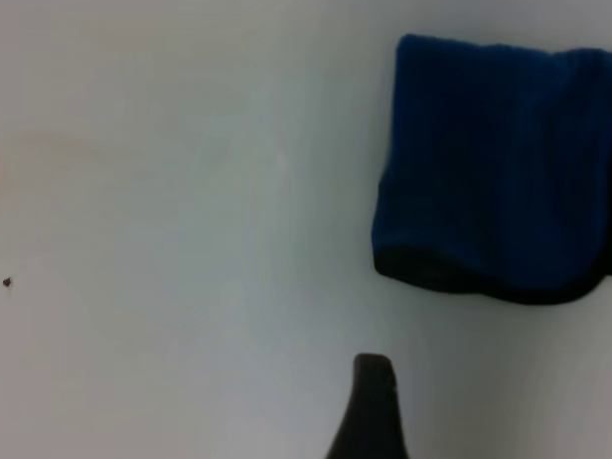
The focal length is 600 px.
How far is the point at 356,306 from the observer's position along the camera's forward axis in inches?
11.29

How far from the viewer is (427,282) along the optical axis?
0.921 feet

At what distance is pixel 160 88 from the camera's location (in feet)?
0.92

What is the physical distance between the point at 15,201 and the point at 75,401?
0.325ft

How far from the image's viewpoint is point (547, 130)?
0.878 ft

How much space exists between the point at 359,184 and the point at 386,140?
0.02 meters

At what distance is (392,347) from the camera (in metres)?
0.29

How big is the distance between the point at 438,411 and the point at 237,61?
0.625ft

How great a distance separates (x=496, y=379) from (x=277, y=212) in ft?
0.43

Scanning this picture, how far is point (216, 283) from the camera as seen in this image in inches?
11.24

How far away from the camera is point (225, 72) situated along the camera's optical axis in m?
0.28

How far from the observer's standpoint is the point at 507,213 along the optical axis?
27.2 centimetres

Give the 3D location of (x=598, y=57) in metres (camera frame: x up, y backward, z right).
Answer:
(0.077, -0.272, 0.130)

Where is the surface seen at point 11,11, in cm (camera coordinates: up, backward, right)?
(9.9, -27.6, -13.4)

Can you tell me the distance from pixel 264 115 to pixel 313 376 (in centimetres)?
12.5

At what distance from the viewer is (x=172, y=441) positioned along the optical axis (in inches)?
11.47

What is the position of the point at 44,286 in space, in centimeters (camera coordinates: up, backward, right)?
(-2.7, -28.5, -12.3)

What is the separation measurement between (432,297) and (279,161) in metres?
0.10
